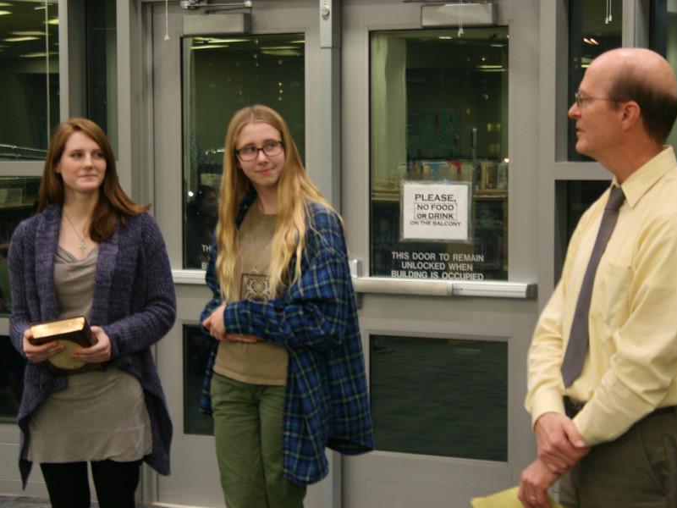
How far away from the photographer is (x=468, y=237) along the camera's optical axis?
4.84 metres

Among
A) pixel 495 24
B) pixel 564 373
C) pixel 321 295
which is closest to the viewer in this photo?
pixel 564 373

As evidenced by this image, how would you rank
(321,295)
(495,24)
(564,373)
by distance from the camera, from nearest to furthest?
(564,373) < (321,295) < (495,24)

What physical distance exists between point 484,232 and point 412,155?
462 mm

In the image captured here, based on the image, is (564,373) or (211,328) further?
(211,328)

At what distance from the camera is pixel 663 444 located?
2.47m

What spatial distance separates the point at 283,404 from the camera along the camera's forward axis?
130 inches

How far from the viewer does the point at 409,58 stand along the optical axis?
193 inches

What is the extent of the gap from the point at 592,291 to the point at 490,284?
7.30ft

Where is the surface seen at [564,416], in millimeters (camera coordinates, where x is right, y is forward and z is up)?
(502, 2535, -363)

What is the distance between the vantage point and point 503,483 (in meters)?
4.86

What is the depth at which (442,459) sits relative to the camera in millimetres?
4958

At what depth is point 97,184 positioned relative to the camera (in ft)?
12.1

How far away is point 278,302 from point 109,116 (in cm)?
239

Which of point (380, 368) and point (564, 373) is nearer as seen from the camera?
point (564, 373)

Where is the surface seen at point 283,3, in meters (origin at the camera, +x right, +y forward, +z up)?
(-0.25, 5.06, 1.11)

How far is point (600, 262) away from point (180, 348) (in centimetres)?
312

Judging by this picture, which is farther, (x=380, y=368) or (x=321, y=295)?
(x=380, y=368)

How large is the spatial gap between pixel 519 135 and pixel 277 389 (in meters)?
1.89

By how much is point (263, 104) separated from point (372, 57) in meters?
0.57

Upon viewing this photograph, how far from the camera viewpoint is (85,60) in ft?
17.6

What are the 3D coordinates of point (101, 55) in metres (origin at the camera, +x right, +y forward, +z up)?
(-1.12, 5.35, 0.94)

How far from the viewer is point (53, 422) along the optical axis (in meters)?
3.62
